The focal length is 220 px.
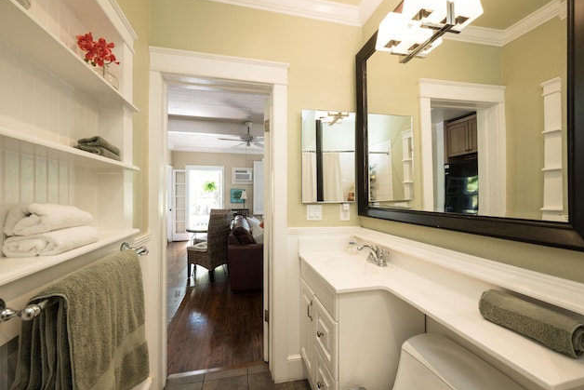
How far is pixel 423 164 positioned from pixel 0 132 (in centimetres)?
157

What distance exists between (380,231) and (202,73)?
5.49 feet

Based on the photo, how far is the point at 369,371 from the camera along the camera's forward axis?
44.8 inches

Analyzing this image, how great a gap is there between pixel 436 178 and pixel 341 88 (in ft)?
3.43

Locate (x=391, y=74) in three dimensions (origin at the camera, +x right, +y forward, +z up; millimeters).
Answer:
(647, 1473, 784)

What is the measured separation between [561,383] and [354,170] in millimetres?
1423

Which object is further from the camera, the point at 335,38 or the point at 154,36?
the point at 335,38

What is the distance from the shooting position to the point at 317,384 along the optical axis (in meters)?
1.32

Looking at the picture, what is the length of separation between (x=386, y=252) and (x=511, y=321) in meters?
0.77

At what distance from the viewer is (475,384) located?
0.79 meters

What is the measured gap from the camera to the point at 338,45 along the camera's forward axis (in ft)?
5.88

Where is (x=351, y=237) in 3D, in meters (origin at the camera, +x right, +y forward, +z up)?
(0.48, 1.80, -0.34)

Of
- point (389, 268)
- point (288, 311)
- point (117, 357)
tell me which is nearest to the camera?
point (117, 357)

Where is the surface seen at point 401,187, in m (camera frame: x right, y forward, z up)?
(0.70, 1.45, 0.05)

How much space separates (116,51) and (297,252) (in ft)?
5.17

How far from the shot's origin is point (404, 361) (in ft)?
3.24

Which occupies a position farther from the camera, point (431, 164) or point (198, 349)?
point (198, 349)

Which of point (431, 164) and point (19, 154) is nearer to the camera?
point (19, 154)

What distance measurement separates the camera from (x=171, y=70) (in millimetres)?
1490

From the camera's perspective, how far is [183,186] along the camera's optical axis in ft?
20.8

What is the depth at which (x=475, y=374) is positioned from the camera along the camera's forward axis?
2.74 feet

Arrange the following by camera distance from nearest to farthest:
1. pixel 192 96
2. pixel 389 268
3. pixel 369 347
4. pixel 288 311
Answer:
1. pixel 369 347
2. pixel 389 268
3. pixel 288 311
4. pixel 192 96

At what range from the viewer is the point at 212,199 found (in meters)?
6.50
